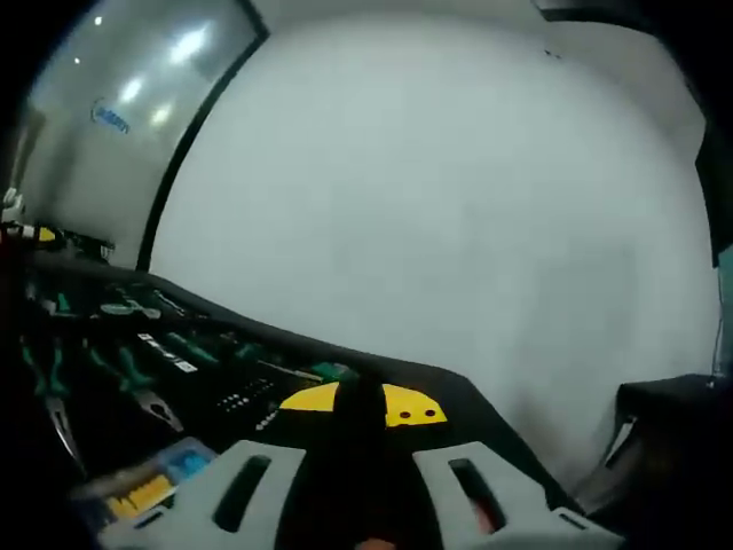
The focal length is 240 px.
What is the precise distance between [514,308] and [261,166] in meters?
0.863

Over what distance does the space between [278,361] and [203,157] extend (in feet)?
3.154

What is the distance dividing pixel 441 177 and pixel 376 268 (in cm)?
30.4

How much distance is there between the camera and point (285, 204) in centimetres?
66.0

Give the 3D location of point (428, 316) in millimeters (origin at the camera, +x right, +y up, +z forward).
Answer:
(155, -103, 561)

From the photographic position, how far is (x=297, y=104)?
2.319 ft

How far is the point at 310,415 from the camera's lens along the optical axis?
2.93 inches

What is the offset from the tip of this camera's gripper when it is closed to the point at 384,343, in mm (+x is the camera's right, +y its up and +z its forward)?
(37, -113, 445)

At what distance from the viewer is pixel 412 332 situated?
56.4 centimetres

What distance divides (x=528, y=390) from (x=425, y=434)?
2.139 feet

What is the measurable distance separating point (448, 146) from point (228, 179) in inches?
28.97

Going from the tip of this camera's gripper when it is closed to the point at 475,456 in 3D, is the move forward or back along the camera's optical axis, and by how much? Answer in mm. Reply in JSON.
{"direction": "back", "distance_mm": 78}

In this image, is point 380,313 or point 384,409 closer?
point 384,409

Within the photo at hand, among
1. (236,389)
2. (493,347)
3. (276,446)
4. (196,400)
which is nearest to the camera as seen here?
(276,446)

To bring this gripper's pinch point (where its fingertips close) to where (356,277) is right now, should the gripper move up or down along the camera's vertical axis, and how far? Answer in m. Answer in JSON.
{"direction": "up", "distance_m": 0.046}

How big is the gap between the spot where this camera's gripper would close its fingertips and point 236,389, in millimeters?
141

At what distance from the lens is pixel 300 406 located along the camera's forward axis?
8.0 cm

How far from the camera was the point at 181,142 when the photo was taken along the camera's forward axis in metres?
0.771

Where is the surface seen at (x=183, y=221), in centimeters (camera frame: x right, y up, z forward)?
(-70.9, 20.6, 74.3)

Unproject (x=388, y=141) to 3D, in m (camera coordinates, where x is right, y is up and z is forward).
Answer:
(0.071, 0.385, 0.627)

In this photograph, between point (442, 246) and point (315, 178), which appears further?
point (315, 178)

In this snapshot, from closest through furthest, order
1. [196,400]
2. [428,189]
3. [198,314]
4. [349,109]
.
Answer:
[196,400] < [198,314] < [428,189] < [349,109]

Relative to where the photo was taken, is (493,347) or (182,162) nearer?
(493,347)

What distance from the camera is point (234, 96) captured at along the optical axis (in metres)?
0.795

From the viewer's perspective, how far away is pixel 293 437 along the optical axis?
0.060 metres

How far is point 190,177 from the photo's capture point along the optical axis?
76.8 centimetres

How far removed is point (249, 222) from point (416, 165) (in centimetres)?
52.2
